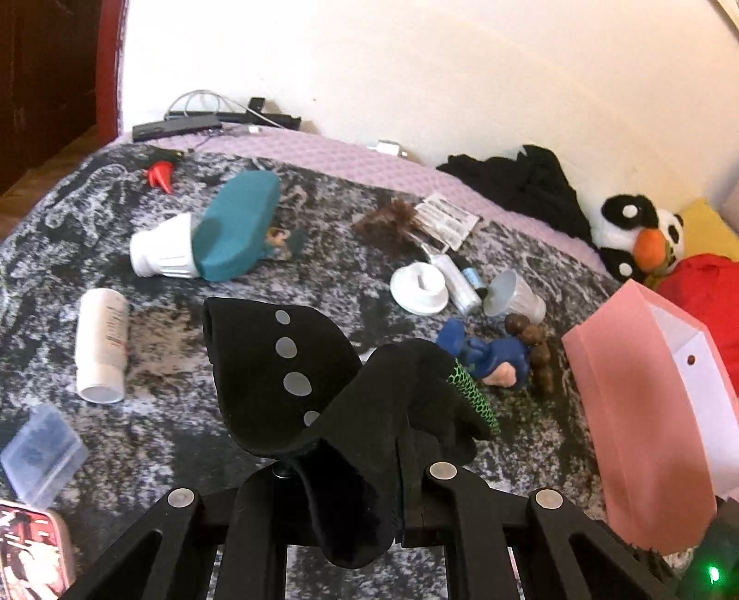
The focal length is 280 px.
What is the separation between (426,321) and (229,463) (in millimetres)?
216

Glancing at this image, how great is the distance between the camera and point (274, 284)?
27.3 centimetres

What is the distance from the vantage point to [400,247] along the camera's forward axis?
344mm

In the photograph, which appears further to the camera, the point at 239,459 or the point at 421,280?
the point at 421,280

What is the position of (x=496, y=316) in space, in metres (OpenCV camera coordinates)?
(0.144, 0.012, 0.312)

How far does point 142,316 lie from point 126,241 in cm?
10.3

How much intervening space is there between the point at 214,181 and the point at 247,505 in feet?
1.21

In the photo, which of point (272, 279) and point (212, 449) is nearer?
point (212, 449)

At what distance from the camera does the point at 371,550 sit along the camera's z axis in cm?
6.3

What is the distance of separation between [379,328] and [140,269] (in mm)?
230

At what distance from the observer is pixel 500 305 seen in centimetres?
31.2

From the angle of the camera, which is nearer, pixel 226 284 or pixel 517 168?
pixel 226 284

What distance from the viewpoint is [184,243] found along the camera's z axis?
224 mm

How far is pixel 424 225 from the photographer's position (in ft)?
1.23

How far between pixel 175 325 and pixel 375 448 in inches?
8.65

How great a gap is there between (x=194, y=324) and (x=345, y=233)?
0.19 meters

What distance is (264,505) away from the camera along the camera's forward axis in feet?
0.20

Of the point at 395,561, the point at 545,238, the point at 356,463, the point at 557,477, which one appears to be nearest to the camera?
the point at 356,463

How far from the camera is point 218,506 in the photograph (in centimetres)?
6.1

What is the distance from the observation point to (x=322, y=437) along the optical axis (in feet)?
0.26

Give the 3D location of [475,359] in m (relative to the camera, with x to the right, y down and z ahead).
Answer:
(0.105, 0.051, 0.273)

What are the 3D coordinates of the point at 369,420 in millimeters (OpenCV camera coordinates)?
(1, 34, 85)

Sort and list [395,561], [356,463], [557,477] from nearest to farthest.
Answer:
[356,463] < [395,561] < [557,477]
